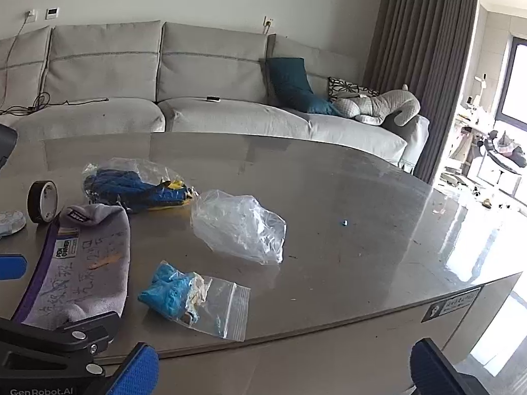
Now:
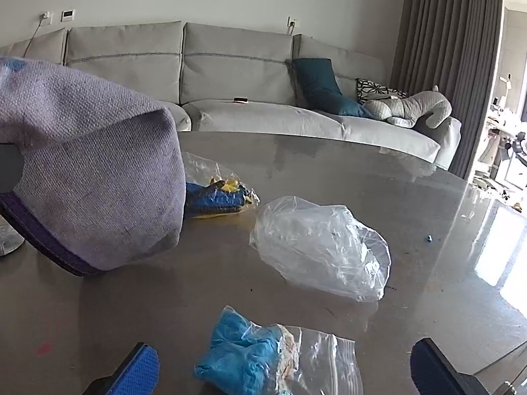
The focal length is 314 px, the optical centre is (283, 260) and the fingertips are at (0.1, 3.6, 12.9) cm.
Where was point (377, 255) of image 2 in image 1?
[277, 231]
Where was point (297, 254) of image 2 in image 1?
[216, 230]
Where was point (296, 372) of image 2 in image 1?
[203, 302]
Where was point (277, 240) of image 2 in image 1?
[205, 221]
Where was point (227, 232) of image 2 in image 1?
[175, 220]
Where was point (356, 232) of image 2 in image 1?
[259, 214]
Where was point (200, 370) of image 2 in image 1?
[141, 295]
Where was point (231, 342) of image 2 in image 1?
[162, 280]
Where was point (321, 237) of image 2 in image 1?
[231, 217]
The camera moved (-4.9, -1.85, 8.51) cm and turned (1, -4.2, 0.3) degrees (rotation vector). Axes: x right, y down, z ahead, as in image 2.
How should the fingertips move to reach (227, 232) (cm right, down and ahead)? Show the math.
In image 1: (175, 220)
Lens distortion: too large to triangulate
Estimated depth ≈ 26.6 cm
Right of the camera = (x - centre x) · depth / focal length = (227 - 283) · 26.6 / 314 = -4.7 cm
Down from the camera = (y - centre y) · depth / focal length = (232 - 260) · 26.6 / 314 = -2.4 cm
Offset = (right, down, depth) - fingertips = (-4.7, -2.4, 26.6) - (0.1, 3.6, 12.9) = (-4.8, -6.0, 13.7) cm
Between the fingers? no
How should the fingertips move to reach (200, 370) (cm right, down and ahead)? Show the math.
In image 1: (141, 295)
Lens distortion: significant, but it mostly cancels in the depth
With the camera's turn undone = (141, 295) rotated by (-1, 4.2, -0.3) degrees = (168, 300)
Shift in y = 300 - 370 = -70 px
Pixels from centre = 300 - 260 = 40 px
Depth = (focal length · move down - pixels from centre · move ahead) / shift = (314 · (-1.85) - 40 · 8.51) / (-70) = (-580.9 - 340.4) / (-70) = -921.3 / (-70) = 13.2 cm
Right of the camera ≈ -3.8 cm
Down from the camera ≈ 5.0 cm
Offset = (right, down, depth) - fingertips = (-3.8, 5.0, 13.2) - (0.1, 3.6, 12.9) = (-3.9, 1.4, 0.3) cm
Between the fingers? maybe
